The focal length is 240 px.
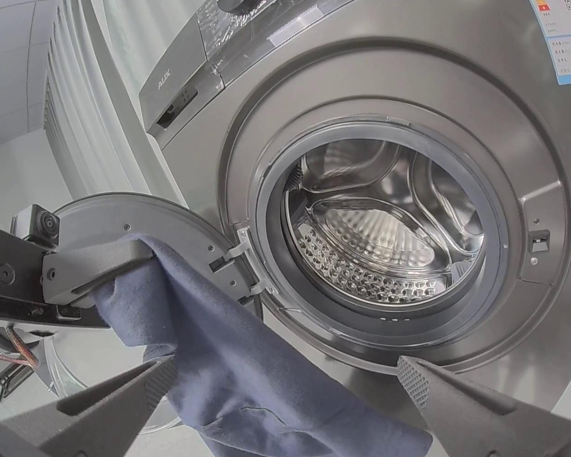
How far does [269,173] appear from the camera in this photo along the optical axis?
0.974 ft

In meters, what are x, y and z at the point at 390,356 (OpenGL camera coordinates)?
(0.168, -0.202, -0.330)

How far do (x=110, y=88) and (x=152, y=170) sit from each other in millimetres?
563

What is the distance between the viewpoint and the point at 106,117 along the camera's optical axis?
3.828 ft

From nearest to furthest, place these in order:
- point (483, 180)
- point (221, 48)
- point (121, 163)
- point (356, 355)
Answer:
point (483, 180) < point (221, 48) < point (356, 355) < point (121, 163)

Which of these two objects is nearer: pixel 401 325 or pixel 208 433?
pixel 208 433

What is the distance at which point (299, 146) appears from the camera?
0.843 ft

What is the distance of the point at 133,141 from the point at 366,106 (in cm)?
137.5

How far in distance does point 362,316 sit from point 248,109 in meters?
0.362

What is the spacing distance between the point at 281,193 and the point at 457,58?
0.841 feet

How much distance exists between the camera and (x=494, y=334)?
21.6 centimetres

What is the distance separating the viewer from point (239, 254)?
1.265 ft

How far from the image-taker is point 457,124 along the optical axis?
0.169 m

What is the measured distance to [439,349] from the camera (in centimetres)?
27.0

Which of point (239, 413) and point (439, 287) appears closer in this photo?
point (239, 413)

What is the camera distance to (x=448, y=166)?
18.5 cm

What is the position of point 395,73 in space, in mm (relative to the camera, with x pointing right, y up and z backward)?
(95, 135, -175)
